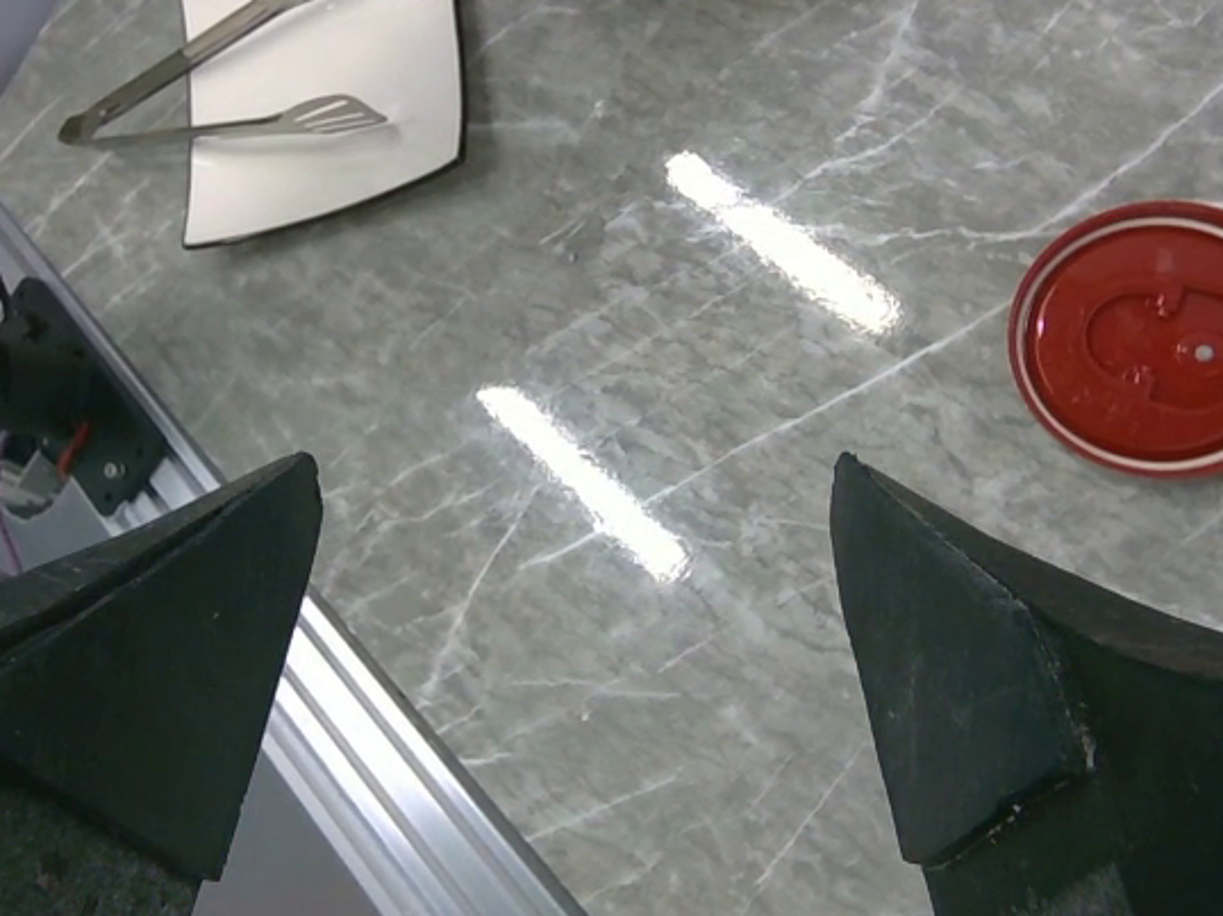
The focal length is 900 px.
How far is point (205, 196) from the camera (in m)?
0.589
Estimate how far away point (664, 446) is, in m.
0.467
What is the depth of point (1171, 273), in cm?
38.0
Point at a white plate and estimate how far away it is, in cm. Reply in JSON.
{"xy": [380, 42], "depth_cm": 55.9}
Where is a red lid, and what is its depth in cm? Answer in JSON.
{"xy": [1158, 321], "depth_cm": 38.2}
